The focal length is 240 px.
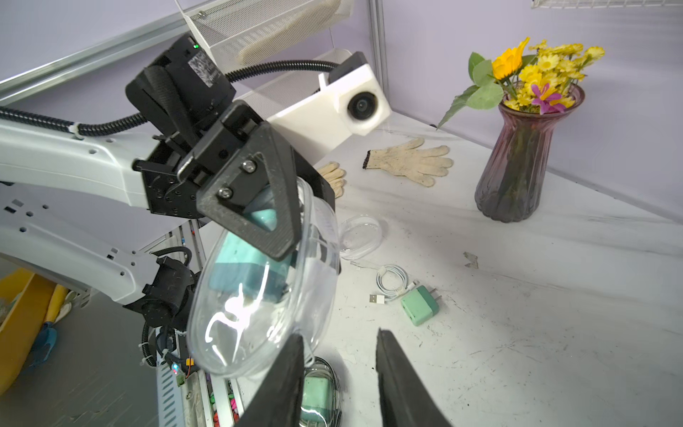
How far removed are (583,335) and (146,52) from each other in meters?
0.87

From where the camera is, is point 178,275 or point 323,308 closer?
point 323,308

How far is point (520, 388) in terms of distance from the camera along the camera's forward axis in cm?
30.8

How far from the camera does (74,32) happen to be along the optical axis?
42.3cm

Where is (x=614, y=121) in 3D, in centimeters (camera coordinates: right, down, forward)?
(47.8, -14.0, 41.1)

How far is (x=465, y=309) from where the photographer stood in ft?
1.25

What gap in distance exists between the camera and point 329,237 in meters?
0.13

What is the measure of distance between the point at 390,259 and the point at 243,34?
0.47 meters

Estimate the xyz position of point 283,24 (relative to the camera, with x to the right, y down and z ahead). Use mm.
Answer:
(-102, -329, 458)

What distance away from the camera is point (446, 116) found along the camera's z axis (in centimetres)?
41.5

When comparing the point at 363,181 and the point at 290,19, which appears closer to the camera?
the point at 290,19

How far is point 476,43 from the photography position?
53.1cm

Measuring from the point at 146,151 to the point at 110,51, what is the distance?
0.38 meters

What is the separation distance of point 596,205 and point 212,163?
0.62m

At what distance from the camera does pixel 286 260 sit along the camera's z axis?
0.391 feet

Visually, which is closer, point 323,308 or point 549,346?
point 323,308

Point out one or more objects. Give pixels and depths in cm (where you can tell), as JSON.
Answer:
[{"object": "clear case", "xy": [259, 295]}, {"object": "teal adapter", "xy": [244, 273], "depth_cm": 12.3}]

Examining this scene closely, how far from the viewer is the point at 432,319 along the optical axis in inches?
15.13
